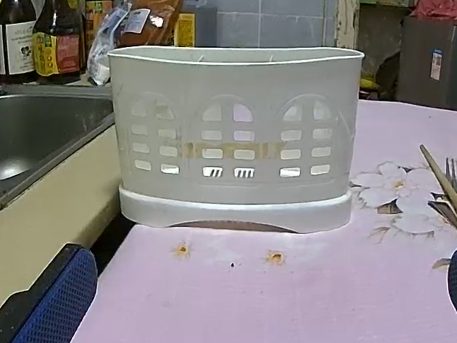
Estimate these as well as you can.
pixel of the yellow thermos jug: no yellow thermos jug in this image
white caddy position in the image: (236, 133)
